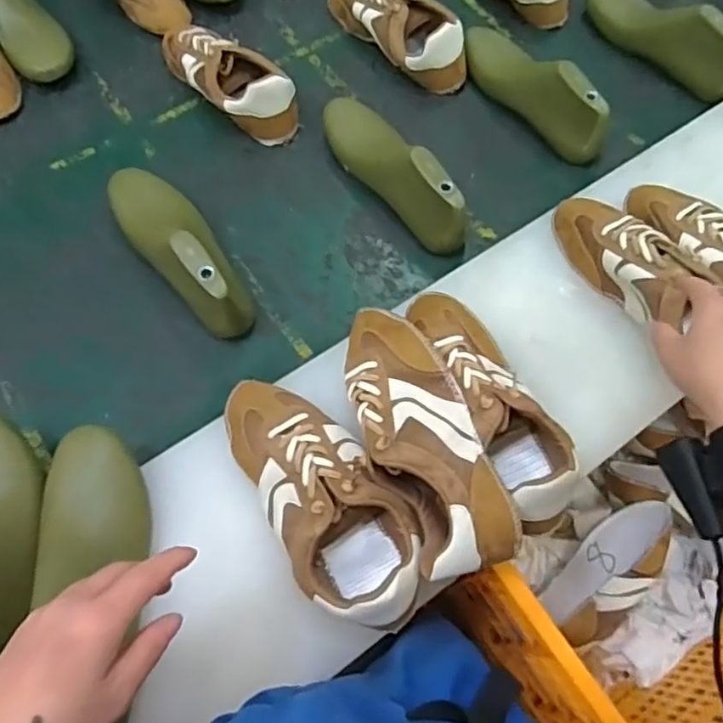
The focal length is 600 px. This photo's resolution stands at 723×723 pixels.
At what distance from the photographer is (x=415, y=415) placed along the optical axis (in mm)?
503

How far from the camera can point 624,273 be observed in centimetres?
57.7

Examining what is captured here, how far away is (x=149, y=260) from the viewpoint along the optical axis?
695 millimetres

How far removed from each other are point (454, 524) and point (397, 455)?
0.066 meters

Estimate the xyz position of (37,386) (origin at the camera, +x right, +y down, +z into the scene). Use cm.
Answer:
(-34.2, 2.7, 65.0)

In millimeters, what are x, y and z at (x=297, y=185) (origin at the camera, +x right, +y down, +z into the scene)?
(-79, -221, 755)

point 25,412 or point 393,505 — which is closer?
point 393,505

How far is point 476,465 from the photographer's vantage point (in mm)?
477

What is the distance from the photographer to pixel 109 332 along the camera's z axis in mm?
674

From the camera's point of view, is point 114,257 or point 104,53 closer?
point 114,257

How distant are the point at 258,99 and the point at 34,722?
2.117 ft

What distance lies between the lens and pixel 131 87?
2.667 ft

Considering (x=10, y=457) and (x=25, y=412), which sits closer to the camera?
(x=10, y=457)

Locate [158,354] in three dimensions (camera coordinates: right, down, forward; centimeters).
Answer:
(-21.9, -0.8, 66.0)

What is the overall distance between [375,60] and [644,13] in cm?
36.6

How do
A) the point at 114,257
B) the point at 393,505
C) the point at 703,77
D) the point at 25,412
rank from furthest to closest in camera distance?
the point at 703,77 → the point at 114,257 → the point at 25,412 → the point at 393,505

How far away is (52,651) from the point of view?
29.5cm

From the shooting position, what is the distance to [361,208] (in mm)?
733

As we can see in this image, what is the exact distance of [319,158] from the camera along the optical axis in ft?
2.510

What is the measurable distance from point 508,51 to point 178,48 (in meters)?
0.428

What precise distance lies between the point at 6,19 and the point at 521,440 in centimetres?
84.9

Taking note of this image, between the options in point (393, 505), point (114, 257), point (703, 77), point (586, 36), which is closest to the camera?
point (393, 505)

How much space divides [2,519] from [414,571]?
337 mm
